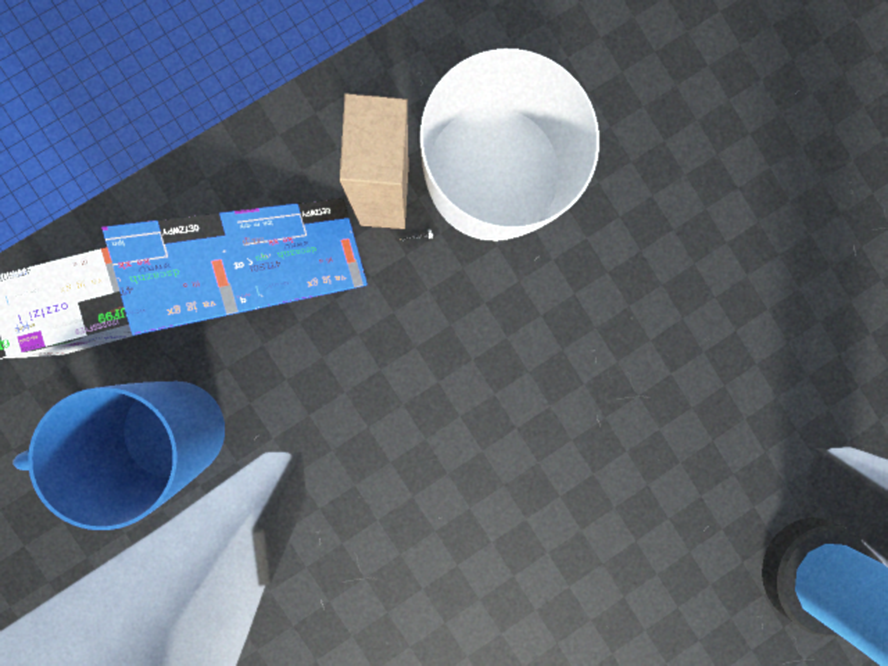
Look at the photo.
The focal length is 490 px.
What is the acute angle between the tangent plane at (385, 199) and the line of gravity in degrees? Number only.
0
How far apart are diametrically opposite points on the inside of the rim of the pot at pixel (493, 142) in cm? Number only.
11.7
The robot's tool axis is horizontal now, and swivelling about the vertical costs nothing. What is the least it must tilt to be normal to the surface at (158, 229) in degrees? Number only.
66
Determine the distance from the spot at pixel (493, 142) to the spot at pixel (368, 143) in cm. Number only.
15.3
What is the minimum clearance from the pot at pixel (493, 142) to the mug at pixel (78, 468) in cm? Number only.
22.0
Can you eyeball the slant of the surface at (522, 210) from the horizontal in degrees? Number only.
0
